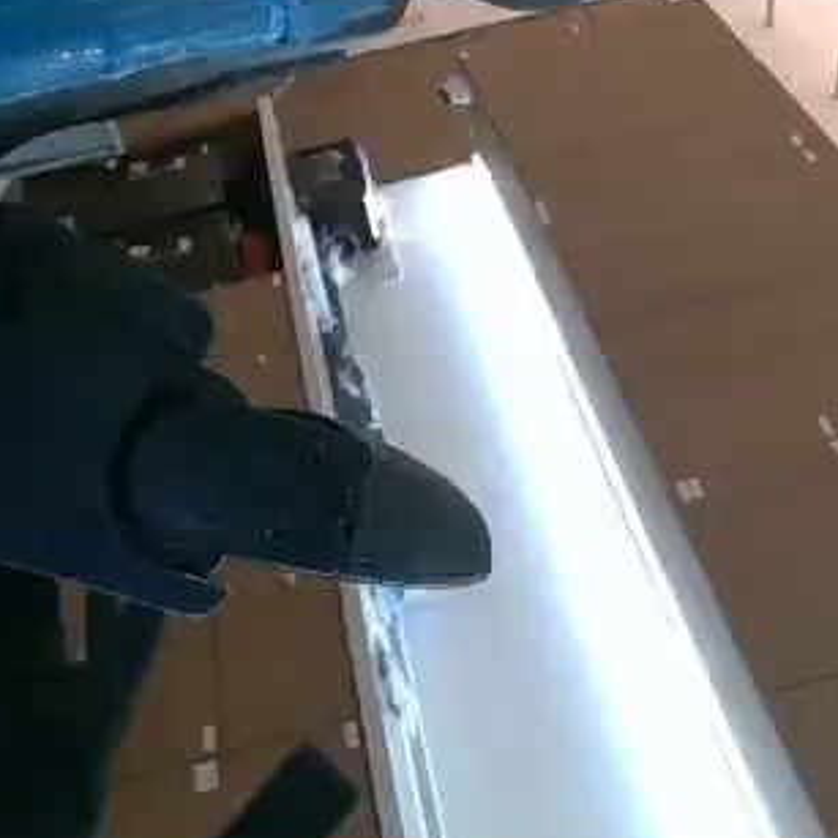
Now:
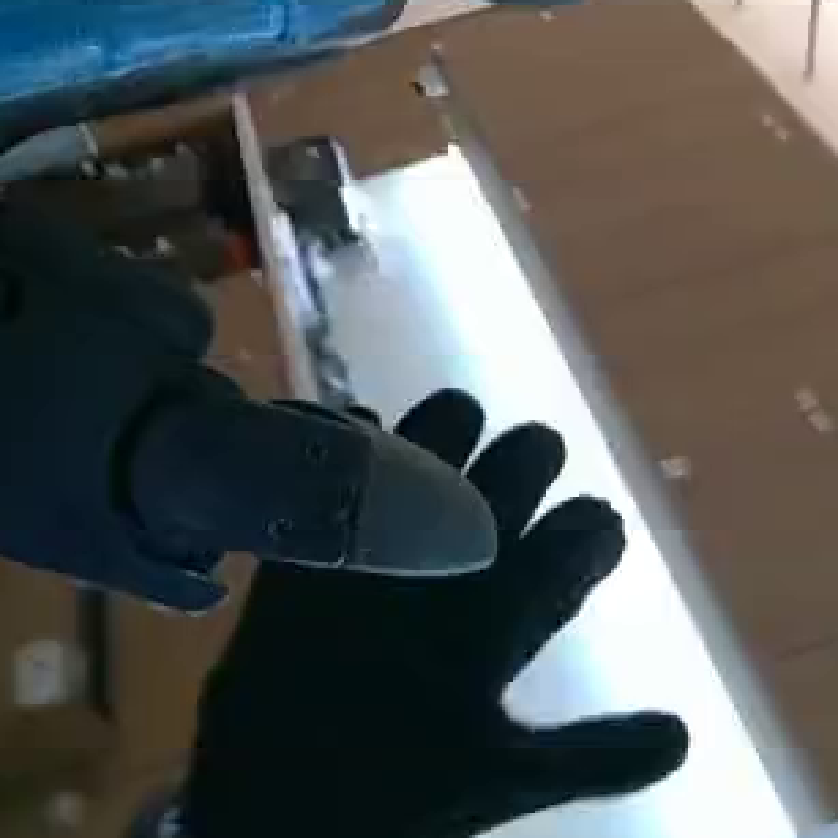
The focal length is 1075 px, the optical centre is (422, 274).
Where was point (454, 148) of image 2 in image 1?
[477, 158]
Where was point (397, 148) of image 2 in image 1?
[420, 156]
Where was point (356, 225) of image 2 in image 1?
[376, 231]
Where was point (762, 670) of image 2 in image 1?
[772, 699]
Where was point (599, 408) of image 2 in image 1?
[611, 425]
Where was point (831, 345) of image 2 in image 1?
out of view
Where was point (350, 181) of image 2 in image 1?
[372, 187]
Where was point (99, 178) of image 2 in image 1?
[122, 177]
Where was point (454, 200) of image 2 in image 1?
[475, 209]
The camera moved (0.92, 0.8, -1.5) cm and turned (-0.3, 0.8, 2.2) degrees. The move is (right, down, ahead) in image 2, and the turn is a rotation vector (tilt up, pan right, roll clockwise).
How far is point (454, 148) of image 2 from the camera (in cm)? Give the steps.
Same point in image 1: (477, 158)
Lens distortion: small
Corrected for the turn = (477, 158) rotated by (0.3, -0.8, -2.2) degrees = (457, 151)
Shift in x = 457 - 454 = 3 px, too small to triangulate
Depth by eye ~ 338.8 cm
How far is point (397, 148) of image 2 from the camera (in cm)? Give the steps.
Same point in image 1: (420, 156)
Lens distortion: small
Corrected for the turn = (420, 156) rotated by (0.3, -0.8, -2.2) degrees = (400, 151)
Shift in x = 400 - 397 = 3 px, too small to triangulate
Depth by eye ~ 341.1 cm
